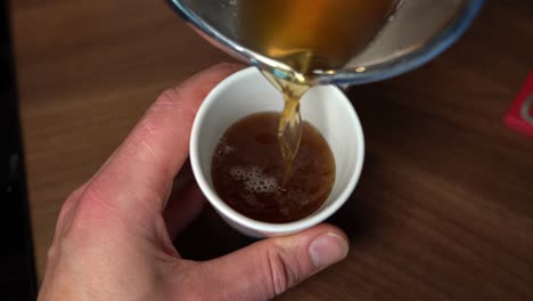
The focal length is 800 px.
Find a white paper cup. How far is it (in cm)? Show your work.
Pixel: (270, 99)
Opposite edges: (193, 127), (361, 159)
Size in pixels = √((361 - 193)² + (159 - 127)²) = 171 px
True size ≈ 7.9 cm
Depth = focal length · true size / size in pixels = 800 · 7.9 / 171 = 37.0 cm
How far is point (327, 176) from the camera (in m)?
0.375
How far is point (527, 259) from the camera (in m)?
0.393
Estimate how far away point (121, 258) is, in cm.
33.5
